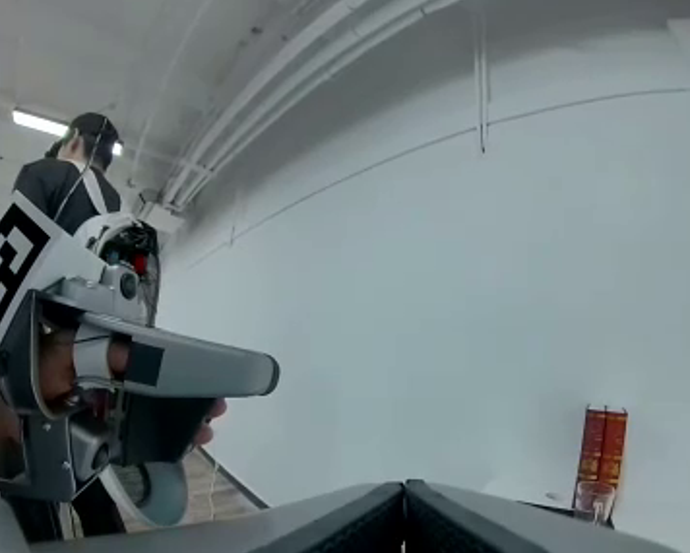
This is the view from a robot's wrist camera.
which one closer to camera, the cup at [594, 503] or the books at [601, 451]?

Looks like the cup.

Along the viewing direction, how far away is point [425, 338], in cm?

Approximately 107.1 cm.

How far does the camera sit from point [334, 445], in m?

Roughly 1.275 m.

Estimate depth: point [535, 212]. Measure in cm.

Depth: 88.6 cm.

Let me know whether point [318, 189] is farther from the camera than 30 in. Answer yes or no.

yes

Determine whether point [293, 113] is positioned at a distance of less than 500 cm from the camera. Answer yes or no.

yes

